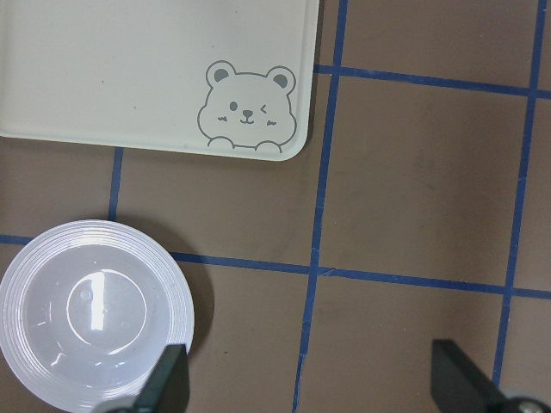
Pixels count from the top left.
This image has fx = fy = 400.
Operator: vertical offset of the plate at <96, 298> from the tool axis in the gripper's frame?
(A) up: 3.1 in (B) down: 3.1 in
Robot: (B)
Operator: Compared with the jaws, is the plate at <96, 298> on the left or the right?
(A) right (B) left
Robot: (B)
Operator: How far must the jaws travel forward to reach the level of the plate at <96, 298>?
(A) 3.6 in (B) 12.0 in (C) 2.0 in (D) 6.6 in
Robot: (B)
